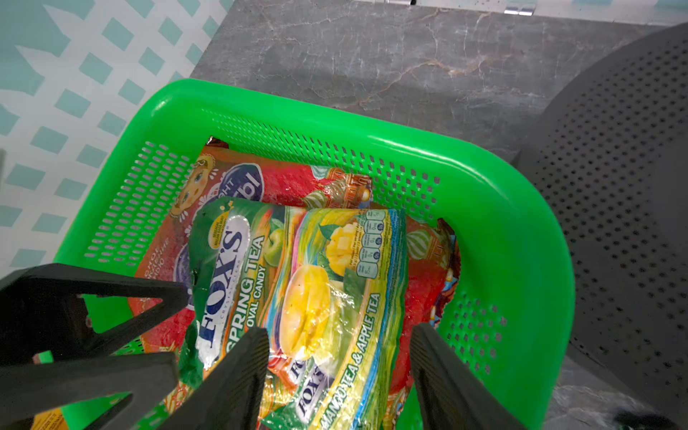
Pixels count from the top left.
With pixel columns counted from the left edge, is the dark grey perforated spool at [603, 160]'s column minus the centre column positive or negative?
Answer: positive
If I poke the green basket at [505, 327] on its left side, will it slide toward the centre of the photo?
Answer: no
